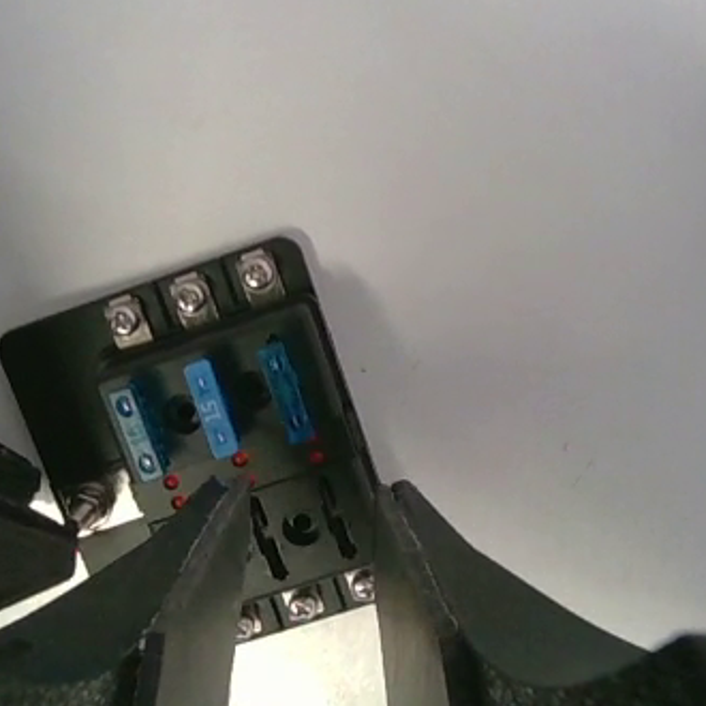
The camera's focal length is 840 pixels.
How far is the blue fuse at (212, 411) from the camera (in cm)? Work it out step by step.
Actual size ≈ 2.0 cm
Edge pixels: (196, 361), (227, 457)
Size in the image = √((227 - 196)² + (457 - 361)²) = 101 px
Distance from the camera = focal length · actual size / size in the image = 840 · 2.0 / 101 = 16.6 cm
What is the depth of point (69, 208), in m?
0.18
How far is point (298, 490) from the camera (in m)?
0.18
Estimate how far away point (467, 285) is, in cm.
18.5
